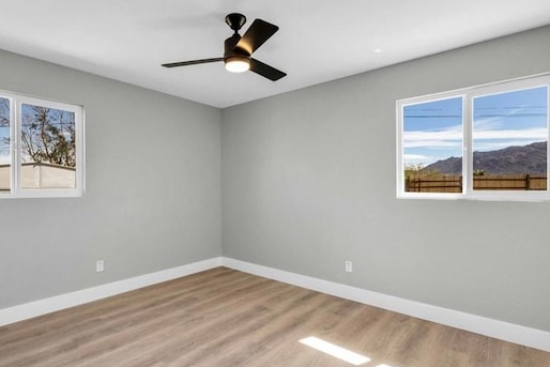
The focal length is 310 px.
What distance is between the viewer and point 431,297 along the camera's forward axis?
311 centimetres

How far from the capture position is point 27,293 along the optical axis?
9.49 feet

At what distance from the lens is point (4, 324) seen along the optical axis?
2719 millimetres

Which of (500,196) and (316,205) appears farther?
(316,205)

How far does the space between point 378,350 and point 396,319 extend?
2.29 ft

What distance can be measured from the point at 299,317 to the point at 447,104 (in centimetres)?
254

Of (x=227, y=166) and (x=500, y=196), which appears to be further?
(x=227, y=166)

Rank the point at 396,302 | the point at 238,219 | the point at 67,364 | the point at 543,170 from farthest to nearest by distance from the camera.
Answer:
1. the point at 238,219
2. the point at 396,302
3. the point at 543,170
4. the point at 67,364

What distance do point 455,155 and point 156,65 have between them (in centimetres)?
312

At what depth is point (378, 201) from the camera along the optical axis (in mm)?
3460

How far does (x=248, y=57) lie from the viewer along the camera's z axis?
233 cm

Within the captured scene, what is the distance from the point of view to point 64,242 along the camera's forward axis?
3.19 metres

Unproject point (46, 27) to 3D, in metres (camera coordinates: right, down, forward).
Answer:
(-1.83, -1.25, 2.44)

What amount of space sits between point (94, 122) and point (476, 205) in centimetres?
399

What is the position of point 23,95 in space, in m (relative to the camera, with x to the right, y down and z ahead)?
(-2.47, -0.86, 2.95)

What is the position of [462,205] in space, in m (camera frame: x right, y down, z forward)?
(1.70, 0.21, 2.97)

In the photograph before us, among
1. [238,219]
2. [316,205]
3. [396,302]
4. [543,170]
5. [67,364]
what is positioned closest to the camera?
[67,364]

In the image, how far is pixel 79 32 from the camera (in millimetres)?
2535

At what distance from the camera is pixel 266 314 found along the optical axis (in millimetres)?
3181

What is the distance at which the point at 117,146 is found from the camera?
368 cm

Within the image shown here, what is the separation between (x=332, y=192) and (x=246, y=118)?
180 cm

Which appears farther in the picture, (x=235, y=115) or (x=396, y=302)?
(x=235, y=115)

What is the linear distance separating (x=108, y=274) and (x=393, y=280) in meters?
3.20
